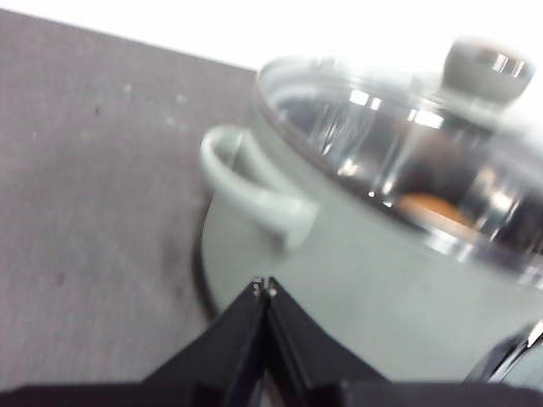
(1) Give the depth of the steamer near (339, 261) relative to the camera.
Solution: Roughly 21.0 cm.
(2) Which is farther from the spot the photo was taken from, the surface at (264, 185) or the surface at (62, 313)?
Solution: Farther: the surface at (62, 313)
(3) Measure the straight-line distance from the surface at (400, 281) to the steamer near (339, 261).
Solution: I get 2.7 cm.
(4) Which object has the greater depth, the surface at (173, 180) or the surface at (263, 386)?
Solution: The surface at (173, 180) is deeper.
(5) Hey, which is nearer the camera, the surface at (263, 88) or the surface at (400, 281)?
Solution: The surface at (400, 281) is closer.
